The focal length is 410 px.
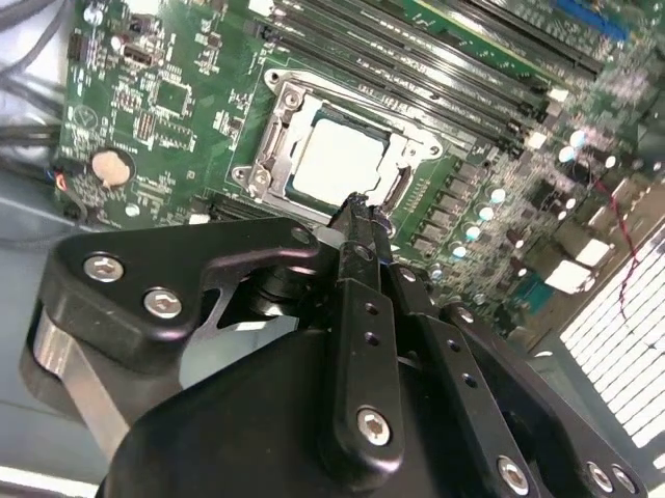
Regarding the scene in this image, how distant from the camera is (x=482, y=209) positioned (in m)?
0.24

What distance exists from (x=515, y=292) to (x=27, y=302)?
10.97 inches

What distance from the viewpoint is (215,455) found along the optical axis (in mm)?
55

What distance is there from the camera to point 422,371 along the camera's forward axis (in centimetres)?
9.0

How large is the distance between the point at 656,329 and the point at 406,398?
0.18 metres

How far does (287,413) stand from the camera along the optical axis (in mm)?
66

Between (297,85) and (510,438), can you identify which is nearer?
(510,438)

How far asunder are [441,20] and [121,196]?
0.19 meters

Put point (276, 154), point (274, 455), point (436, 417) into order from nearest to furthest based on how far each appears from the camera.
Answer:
point (274, 455), point (436, 417), point (276, 154)

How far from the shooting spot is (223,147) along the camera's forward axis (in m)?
0.23

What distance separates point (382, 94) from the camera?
8.33 inches

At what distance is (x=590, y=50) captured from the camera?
0.20 m

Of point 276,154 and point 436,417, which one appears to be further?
point 276,154

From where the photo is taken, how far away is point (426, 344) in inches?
3.63

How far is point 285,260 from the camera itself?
0.10 metres

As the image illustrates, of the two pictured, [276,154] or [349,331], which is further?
[276,154]

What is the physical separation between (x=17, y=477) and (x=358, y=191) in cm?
18.5

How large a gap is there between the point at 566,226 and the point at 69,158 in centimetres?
29.1

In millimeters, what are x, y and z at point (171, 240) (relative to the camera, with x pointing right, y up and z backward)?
(-33, 1, -85)

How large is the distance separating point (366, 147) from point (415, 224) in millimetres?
60

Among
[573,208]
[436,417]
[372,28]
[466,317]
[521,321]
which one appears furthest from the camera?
[521,321]

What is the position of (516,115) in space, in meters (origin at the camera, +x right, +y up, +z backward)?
(0.098, 0.069, -0.214)

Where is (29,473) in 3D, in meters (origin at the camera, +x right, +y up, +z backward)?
(-0.093, -0.070, -0.126)
